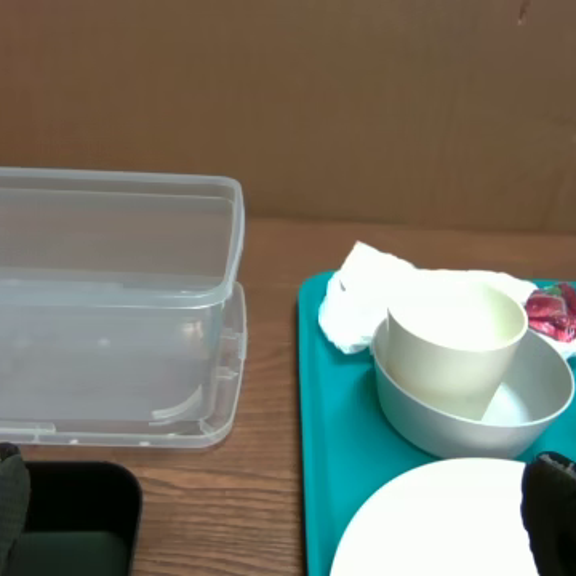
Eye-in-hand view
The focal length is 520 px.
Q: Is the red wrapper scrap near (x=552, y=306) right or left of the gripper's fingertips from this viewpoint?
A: right
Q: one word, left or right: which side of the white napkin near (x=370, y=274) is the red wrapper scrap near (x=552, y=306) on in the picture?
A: right
